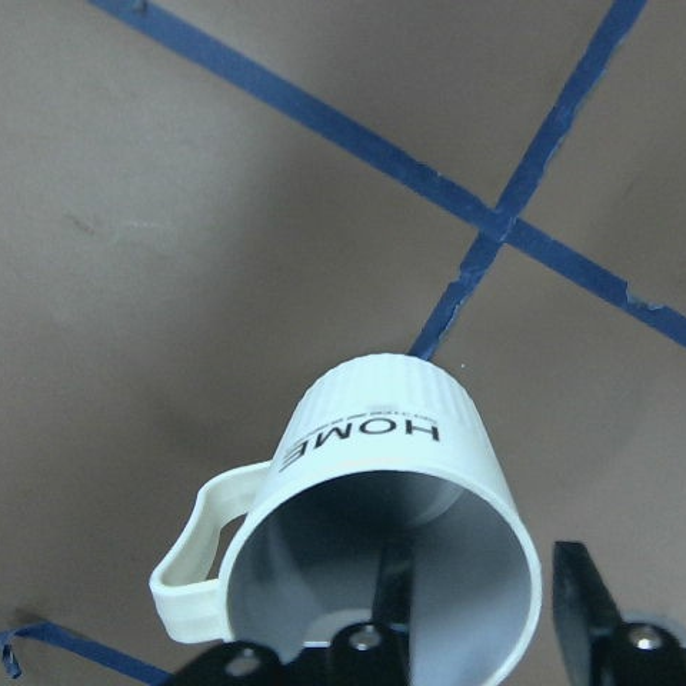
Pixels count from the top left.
Depth reading at the cup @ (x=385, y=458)? In centimetres, please.
roughly 15.9 cm
If the gripper were to line up with the cup, would it shift left or right?
left
Would you say the end effector should go up or down, in its camera view, to point directly at the cup?
up
